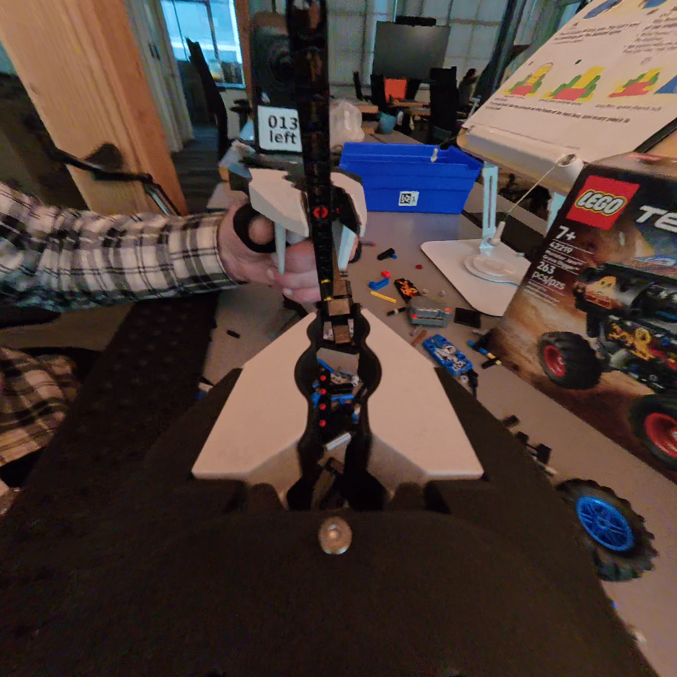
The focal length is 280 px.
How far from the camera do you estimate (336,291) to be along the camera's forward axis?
5.48 inches

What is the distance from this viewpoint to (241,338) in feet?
1.094

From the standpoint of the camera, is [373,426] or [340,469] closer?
[373,426]

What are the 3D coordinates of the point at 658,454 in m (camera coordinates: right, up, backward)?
(0.256, -0.093, -0.227)

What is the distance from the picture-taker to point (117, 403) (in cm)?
23.9

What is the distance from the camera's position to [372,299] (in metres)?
0.398

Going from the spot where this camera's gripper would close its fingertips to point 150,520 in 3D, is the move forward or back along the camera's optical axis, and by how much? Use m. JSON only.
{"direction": "back", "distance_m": 0.098}

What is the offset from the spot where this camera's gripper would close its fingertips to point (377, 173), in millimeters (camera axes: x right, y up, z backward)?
(80, 327, -437)

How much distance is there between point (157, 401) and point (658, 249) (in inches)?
15.04

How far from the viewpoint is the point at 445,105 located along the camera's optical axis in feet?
7.395

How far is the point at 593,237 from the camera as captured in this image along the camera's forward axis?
20.9 centimetres

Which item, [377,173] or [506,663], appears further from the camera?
[377,173]

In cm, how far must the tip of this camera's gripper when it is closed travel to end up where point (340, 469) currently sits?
13.6

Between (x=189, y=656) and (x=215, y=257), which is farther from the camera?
(x=215, y=257)

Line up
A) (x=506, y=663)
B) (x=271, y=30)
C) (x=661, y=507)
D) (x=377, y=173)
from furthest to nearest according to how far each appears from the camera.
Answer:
(x=377, y=173), (x=661, y=507), (x=271, y=30), (x=506, y=663)

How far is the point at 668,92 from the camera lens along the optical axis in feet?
0.792

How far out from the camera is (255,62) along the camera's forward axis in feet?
0.641

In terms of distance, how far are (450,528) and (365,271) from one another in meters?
0.429

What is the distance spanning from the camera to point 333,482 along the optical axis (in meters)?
0.214

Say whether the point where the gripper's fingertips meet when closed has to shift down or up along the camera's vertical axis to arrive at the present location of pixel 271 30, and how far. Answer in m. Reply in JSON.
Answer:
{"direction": "up", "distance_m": 0.185}

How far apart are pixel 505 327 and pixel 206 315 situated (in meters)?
0.331

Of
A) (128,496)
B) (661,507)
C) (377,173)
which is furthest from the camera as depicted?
(377,173)

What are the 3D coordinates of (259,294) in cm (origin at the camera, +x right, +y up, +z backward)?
(-11.1, 6.2, -40.1)

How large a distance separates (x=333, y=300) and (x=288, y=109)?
0.184 m

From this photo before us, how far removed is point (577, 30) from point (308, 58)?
531 millimetres

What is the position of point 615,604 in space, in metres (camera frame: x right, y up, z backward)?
(0.168, -0.161, -0.172)

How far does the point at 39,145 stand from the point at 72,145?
8.086 ft
